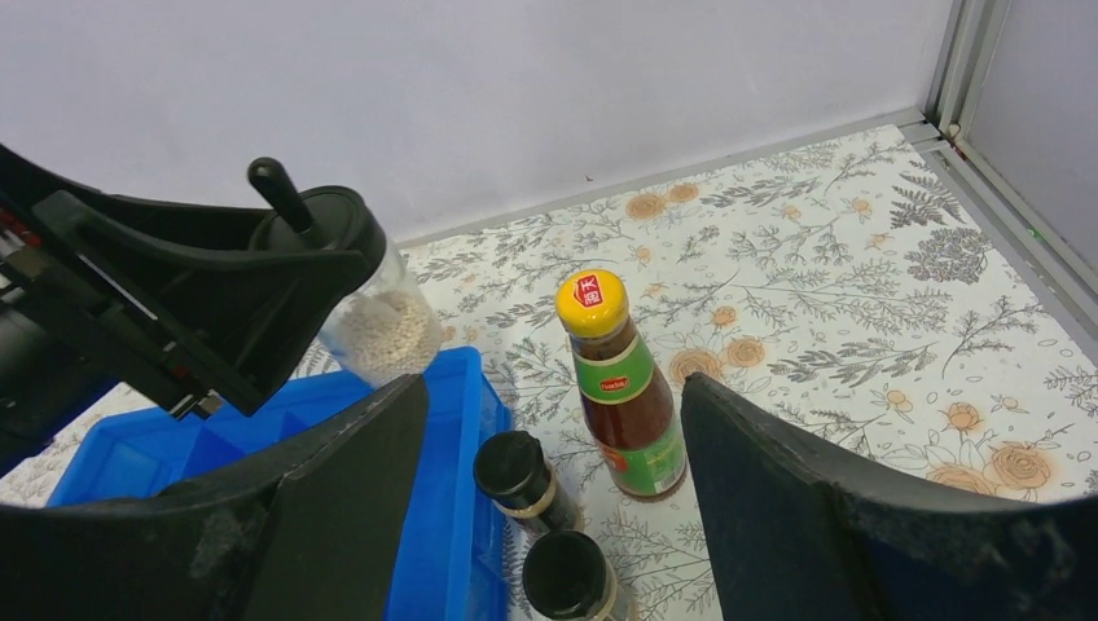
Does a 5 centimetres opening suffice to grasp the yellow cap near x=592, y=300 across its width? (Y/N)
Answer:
Y
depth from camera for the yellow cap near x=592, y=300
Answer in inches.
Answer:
roughly 10.0 inches
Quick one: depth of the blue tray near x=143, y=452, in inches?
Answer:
roughly 19.1 inches
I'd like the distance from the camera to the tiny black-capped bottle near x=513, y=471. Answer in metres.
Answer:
roughly 0.305 metres
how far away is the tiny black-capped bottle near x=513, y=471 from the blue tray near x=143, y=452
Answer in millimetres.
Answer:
roughly 383 millimetres
